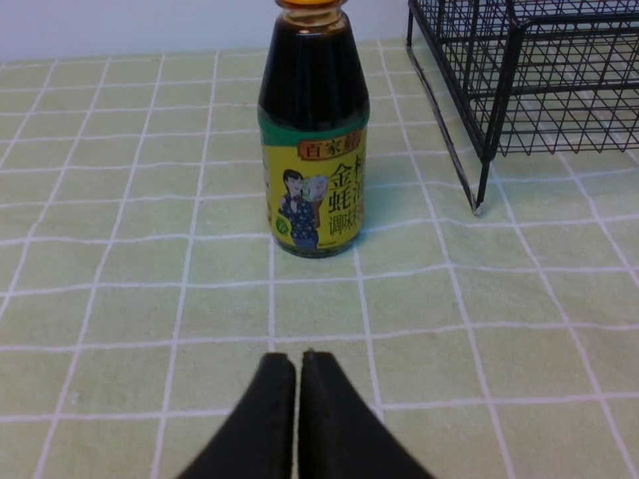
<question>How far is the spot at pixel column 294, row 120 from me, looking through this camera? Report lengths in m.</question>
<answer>around 0.285 m</answer>
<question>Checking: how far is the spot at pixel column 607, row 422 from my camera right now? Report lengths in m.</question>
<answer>around 0.264 m</answer>
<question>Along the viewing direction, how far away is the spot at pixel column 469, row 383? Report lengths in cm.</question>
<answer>around 27.8 cm</answer>
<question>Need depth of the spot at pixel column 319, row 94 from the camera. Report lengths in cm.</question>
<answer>around 27.9 cm</answer>
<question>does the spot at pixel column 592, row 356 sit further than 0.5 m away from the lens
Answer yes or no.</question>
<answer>no</answer>
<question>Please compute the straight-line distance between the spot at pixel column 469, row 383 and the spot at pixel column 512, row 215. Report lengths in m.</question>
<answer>around 0.129 m</answer>
